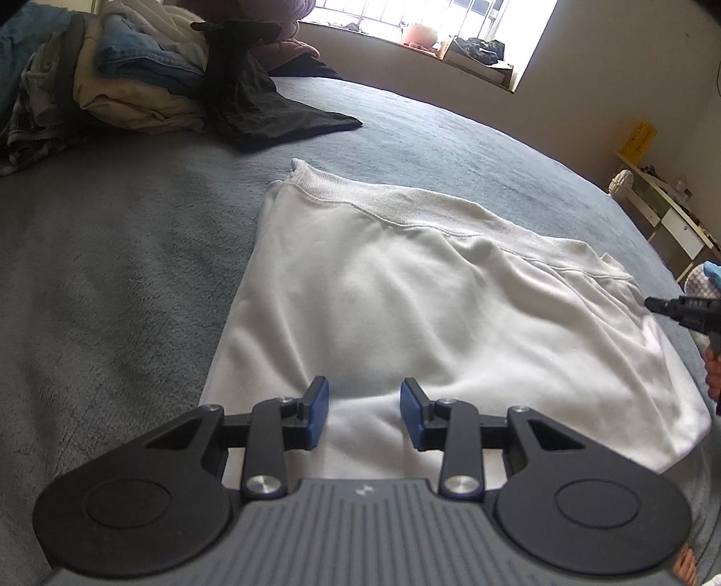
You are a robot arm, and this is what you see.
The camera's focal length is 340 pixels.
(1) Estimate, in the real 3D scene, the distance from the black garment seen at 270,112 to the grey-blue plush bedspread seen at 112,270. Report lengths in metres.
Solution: roughly 0.324m
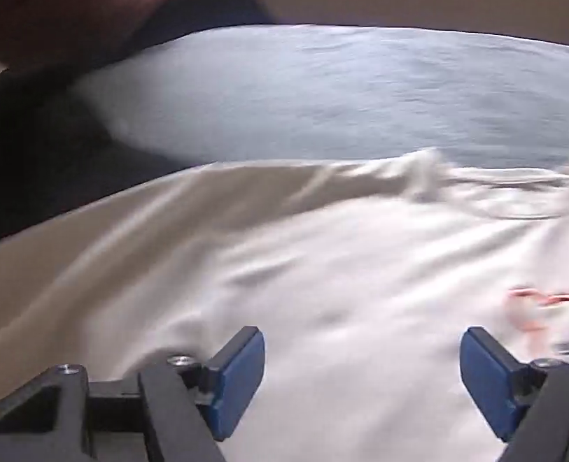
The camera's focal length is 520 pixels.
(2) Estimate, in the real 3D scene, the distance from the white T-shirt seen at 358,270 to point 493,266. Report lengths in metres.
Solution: roughly 0.107m
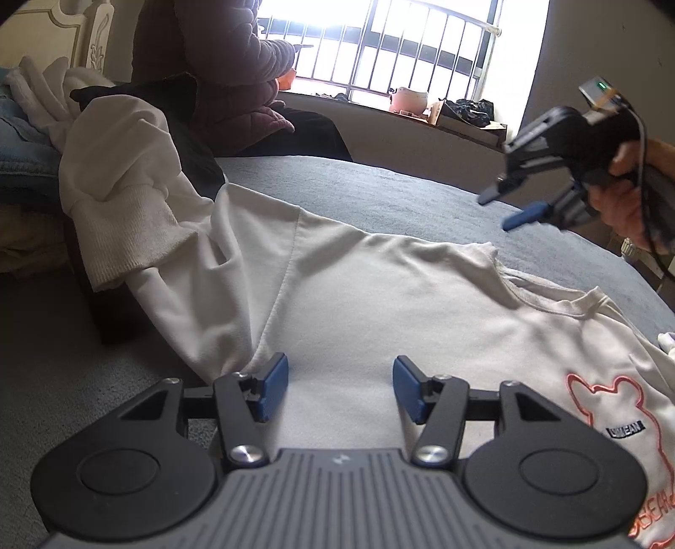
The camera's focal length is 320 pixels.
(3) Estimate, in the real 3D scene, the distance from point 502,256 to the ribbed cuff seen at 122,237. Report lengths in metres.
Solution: roughly 0.401m
